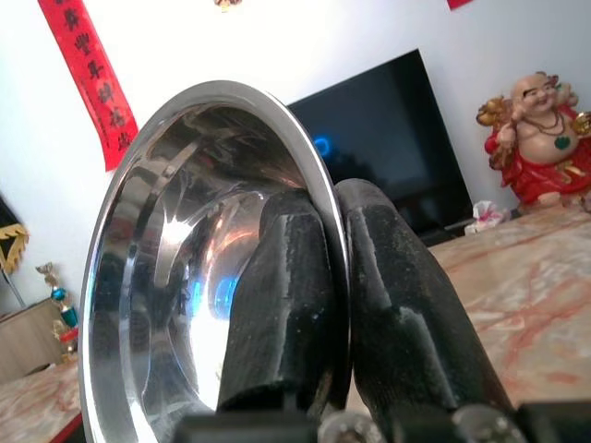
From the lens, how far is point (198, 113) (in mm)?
129

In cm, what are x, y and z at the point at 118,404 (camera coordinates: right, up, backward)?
(-7.4, -7.8, -15.6)

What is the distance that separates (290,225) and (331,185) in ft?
0.051

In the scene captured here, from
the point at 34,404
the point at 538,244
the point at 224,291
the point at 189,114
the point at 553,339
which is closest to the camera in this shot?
the point at 189,114

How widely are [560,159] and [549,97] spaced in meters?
0.195

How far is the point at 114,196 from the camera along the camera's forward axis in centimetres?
16.4

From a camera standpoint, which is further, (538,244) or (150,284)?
(538,244)

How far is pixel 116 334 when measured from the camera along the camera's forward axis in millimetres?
171

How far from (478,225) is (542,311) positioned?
83.0 centimetres

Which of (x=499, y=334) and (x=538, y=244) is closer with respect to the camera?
(x=499, y=334)

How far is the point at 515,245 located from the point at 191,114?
2.526 ft

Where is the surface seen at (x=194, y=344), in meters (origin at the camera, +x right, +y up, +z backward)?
(-0.045, -0.056, -0.166)

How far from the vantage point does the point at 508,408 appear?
0.060 metres

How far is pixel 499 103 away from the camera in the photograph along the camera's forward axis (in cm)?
121.8

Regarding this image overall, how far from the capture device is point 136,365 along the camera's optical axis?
0.166 m

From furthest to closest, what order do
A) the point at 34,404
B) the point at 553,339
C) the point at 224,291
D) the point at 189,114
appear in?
the point at 34,404, the point at 553,339, the point at 224,291, the point at 189,114

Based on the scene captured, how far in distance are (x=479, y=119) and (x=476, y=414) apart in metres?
1.379

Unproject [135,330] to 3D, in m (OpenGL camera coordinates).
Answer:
(-0.074, -0.052, -0.173)

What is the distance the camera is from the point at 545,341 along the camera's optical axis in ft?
1.434

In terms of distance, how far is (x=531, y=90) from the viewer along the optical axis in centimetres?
116.9

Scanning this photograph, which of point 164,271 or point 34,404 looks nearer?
point 164,271

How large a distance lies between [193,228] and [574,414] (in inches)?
5.85

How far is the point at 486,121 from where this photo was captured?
4.073ft
